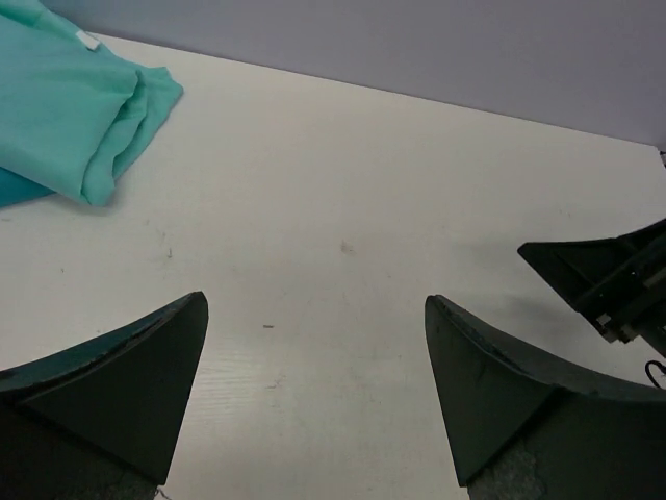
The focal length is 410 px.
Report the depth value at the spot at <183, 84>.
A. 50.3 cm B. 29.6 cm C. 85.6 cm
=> A.
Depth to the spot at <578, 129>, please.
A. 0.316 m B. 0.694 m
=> B.
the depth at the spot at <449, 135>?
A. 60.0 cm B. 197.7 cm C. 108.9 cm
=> A.
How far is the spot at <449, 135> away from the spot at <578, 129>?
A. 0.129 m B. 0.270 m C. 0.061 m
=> B.
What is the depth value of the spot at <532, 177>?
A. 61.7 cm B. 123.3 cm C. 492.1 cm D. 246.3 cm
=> A.
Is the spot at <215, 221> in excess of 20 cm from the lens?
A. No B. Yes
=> B.
